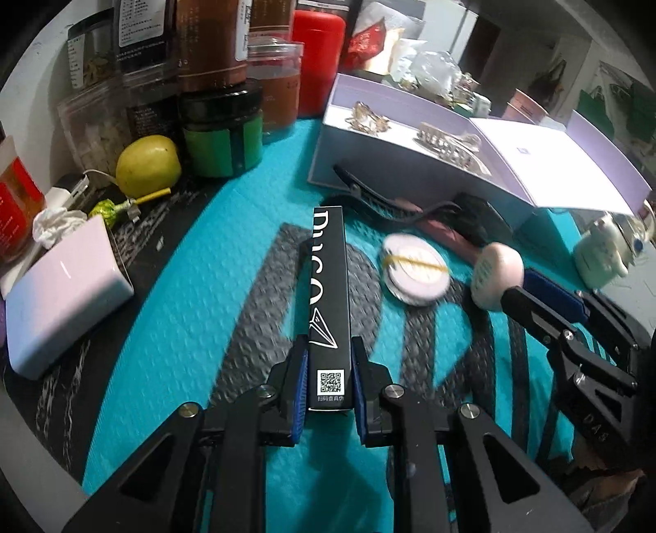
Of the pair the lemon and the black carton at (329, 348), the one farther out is the lemon.
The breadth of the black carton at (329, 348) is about 1.8 centimetres.
